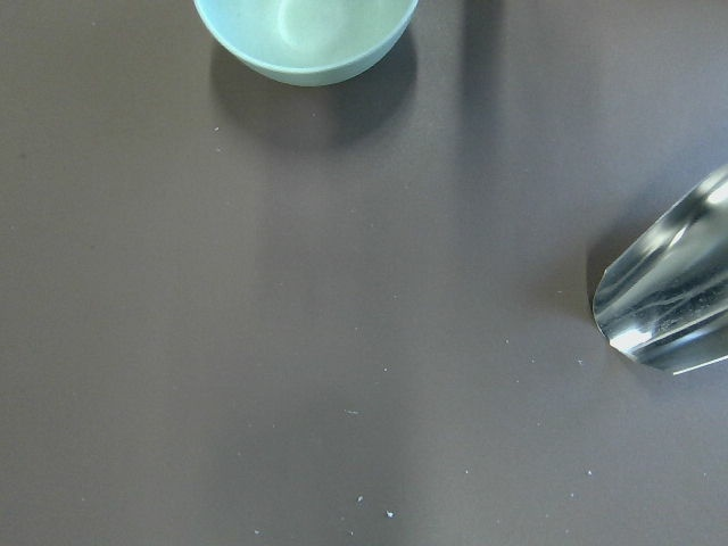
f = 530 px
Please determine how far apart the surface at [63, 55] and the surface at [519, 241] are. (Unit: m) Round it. About 0.33 meters, straight-line.
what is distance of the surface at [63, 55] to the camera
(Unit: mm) Roughly 353 millimeters.
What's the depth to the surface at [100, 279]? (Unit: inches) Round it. Approximately 13 inches.
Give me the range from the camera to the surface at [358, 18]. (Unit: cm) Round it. Maybe 34 centimeters.
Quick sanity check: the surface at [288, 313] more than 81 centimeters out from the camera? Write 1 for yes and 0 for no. 0
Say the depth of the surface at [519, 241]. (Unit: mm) I'd say 321 millimeters.
